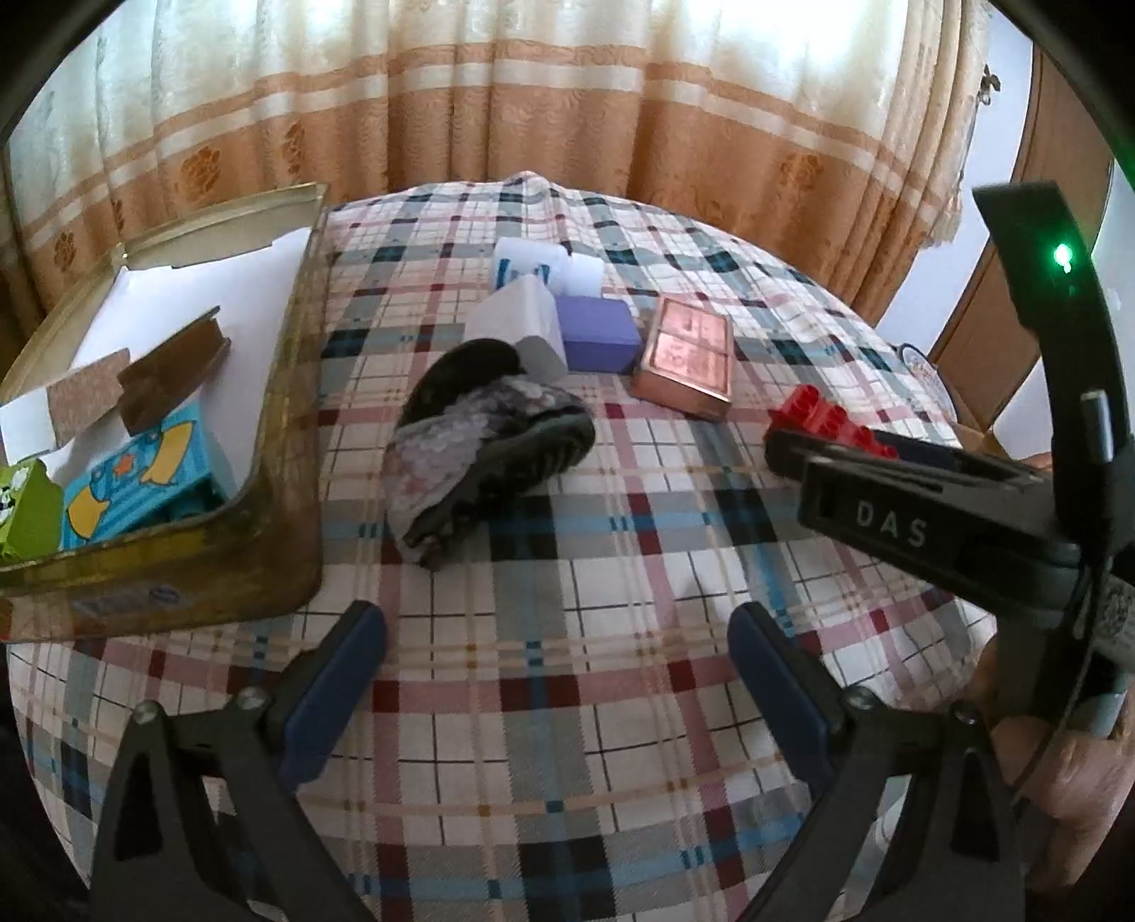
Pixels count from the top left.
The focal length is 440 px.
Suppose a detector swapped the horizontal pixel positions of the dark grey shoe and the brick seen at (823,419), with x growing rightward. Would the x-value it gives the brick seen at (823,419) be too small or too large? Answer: too small
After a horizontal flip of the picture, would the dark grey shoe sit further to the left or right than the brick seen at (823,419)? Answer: right
